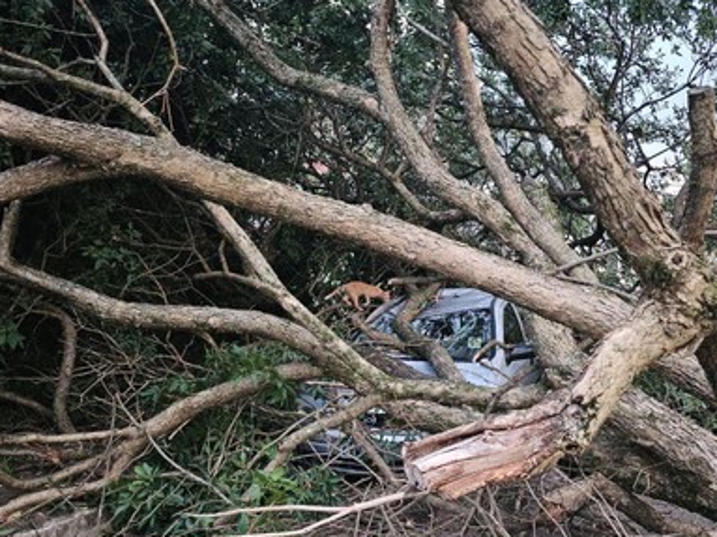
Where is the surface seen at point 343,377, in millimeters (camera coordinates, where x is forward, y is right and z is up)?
(3850, -81, -600)

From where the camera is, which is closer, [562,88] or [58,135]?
[562,88]

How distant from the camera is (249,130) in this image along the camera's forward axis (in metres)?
7.35

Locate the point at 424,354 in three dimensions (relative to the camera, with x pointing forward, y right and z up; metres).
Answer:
(5.91, 0.56, -0.73)

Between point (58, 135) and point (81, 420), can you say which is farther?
point (81, 420)

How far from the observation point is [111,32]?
6.28m

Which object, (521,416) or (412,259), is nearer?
(521,416)

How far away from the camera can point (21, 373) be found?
20.2ft

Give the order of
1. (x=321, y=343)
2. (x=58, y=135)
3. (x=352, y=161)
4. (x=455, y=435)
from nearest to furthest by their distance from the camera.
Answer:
(x=455, y=435), (x=58, y=135), (x=321, y=343), (x=352, y=161)

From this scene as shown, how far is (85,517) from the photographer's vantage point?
4.41m

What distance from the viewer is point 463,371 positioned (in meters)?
5.79

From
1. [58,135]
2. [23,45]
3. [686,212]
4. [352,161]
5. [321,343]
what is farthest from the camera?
[352,161]

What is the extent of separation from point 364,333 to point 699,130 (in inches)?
156

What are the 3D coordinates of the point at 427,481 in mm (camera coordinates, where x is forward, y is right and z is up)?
(1686, 169, -520)

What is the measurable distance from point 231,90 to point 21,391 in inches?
134

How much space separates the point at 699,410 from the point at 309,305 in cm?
389

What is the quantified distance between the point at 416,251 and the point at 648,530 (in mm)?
2283

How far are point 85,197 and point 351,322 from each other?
2450 millimetres

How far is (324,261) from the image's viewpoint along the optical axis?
24.1 feet

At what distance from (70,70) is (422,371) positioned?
375cm

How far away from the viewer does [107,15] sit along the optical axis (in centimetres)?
616

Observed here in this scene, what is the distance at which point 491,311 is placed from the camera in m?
6.36

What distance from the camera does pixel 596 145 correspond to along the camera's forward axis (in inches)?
92.2
